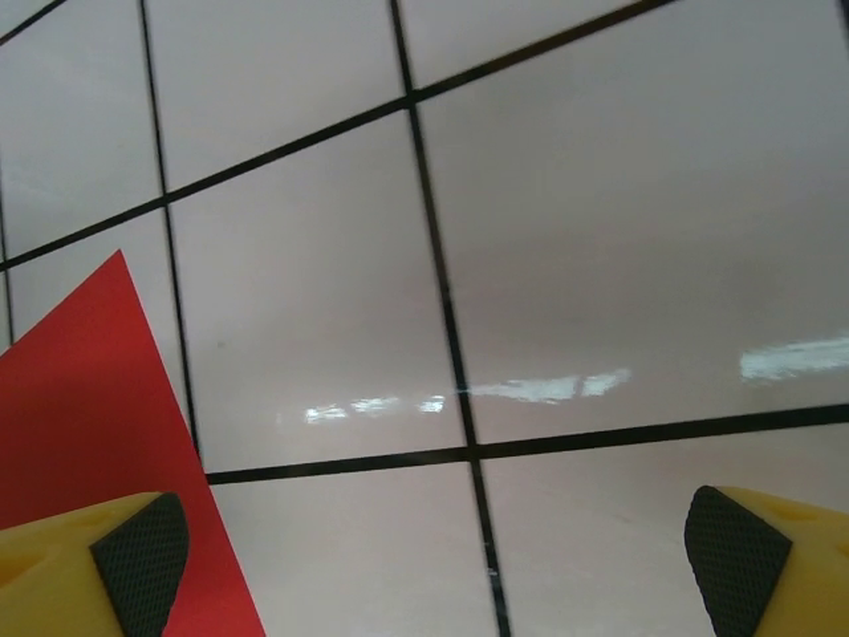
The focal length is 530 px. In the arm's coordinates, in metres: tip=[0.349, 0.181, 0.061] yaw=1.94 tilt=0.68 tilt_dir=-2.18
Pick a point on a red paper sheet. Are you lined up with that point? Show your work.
Red paper sheet: pixel (122, 441)
Going straight down, the gripper lands at: (509, 470)
Offset right in the image ~ -0.147 m
Offset up in the image ~ 0.001 m
Image right, in the arm's axes = (cos(yaw), sin(yaw)) = (cos(1.94), sin(1.94)) = (-0.361, 0.933)
Image up, in the arm's axes = (-sin(yaw), cos(yaw)) = (-0.933, -0.361)
Move = offset right * image right + offset up * image up = -0.147 * (-0.361, 0.933) + 0.001 * (-0.933, -0.361) = (0.052, -0.138) m
Target = tip + move = (0.349, 0.181) + (0.052, -0.138) = (0.401, 0.043) m
Length of the move = sqrt(0.052**2 + (-0.138)**2) = 0.147 m
Lined up (within 0.02 m)? 0.147 >= 0.02, so no
